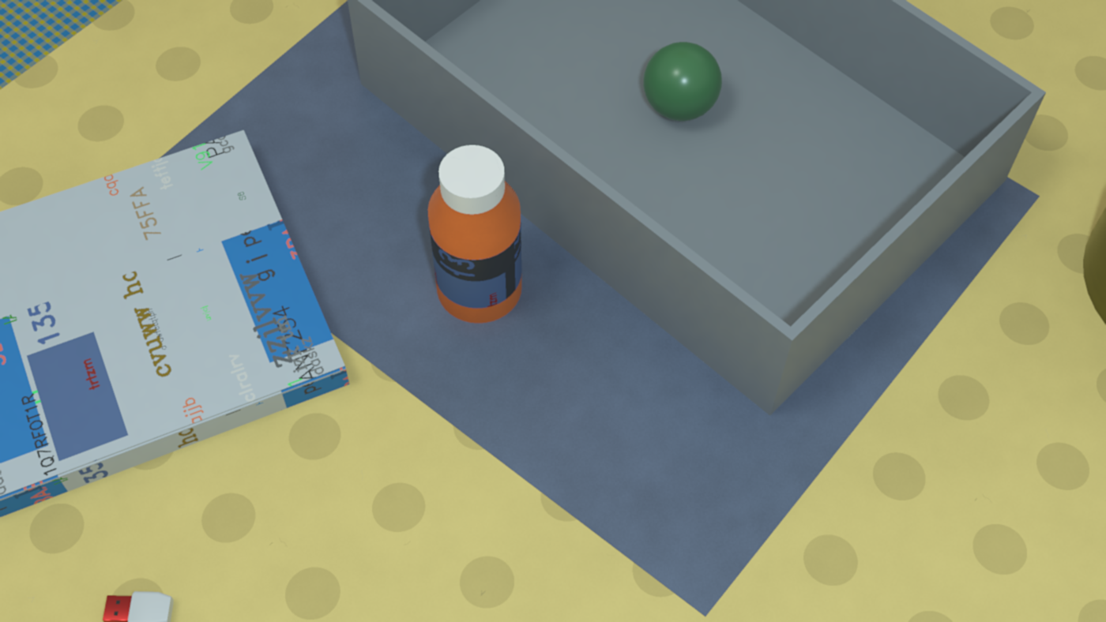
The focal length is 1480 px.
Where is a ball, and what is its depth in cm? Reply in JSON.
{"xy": [682, 81], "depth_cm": 78.6}
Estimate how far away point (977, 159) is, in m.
0.719
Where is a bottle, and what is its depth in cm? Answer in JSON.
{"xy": [475, 236], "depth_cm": 69.2}
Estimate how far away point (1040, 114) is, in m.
0.829
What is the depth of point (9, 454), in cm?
69.7
